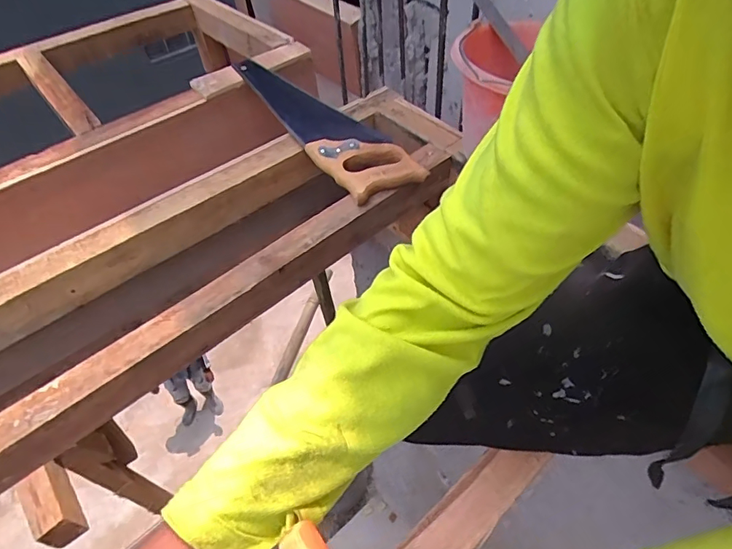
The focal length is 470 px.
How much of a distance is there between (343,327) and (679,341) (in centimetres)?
28.2

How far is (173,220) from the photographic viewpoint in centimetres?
72.1

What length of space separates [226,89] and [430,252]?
0.854 metres

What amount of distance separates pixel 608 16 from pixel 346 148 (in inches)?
24.23

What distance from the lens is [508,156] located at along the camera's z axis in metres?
0.231

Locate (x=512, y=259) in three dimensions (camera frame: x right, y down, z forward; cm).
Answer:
(7.6, -0.8, 24.3)

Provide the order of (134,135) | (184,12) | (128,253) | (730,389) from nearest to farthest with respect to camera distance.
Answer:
(730,389) → (128,253) → (134,135) → (184,12)

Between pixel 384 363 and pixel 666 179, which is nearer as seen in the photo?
pixel 666 179

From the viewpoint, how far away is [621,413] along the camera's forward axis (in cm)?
39.8

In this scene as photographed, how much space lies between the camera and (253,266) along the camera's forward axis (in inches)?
24.87

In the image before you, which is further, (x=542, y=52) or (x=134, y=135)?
(x=134, y=135)

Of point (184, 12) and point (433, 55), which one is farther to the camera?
point (184, 12)

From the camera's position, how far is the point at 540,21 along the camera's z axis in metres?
0.784

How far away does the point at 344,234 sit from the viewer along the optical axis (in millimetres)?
692

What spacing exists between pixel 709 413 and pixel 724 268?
0.782 ft

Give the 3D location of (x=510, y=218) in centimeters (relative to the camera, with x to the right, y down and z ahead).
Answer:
(7.2, -2.8, 23.5)

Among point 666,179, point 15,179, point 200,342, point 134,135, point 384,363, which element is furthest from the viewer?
point 134,135

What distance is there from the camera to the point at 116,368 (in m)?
0.540

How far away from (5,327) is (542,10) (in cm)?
94.4

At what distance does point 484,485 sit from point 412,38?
3.075 feet

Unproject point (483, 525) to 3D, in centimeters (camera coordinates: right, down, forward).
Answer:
(10.4, 22.2, 41.5)

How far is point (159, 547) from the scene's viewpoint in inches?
9.36

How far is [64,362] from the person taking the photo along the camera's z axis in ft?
2.715
